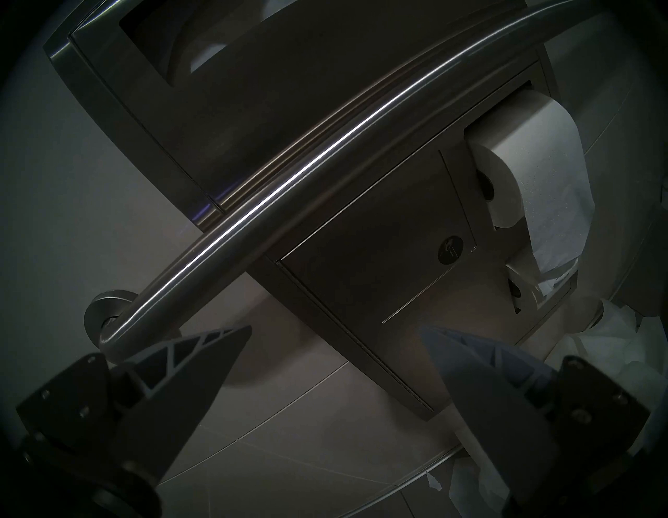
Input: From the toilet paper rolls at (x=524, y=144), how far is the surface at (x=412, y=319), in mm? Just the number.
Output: 237
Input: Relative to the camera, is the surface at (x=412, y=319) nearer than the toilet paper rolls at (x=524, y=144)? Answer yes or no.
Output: No
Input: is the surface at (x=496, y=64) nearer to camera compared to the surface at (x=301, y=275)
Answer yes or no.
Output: Yes
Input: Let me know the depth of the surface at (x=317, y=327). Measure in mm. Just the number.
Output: 292
